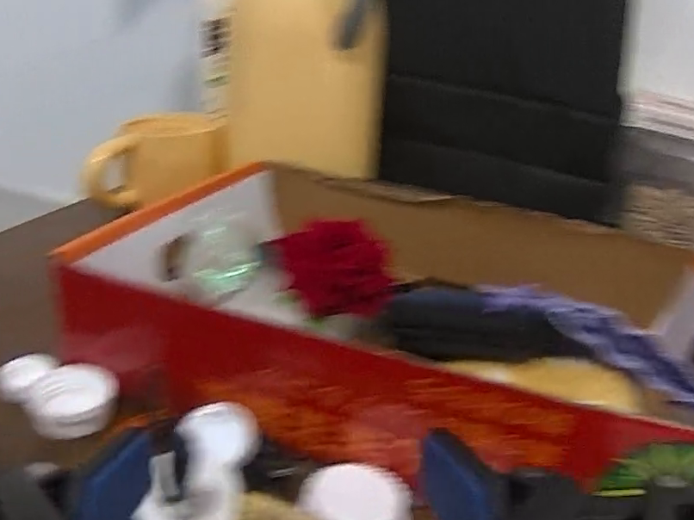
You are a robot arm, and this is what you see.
**From this view, does the red rose at (x=335, y=260) appear narrower than 25 mm?
a) Yes
b) No**
b

**What is the camera-frame offset (left/right, up/down, forward/back) of the white cap at (x=359, y=501) relative to the red cardboard box at (x=335, y=399)?
a) 9 mm right / 38 mm down / 16 mm back
b) 9 mm right / 38 mm up / 16 mm back**
a

**Is the red cardboard box at (x=335, y=399) located up or down from the red rose at (x=335, y=260), as seen in the picture?
a) up
b) down**
b

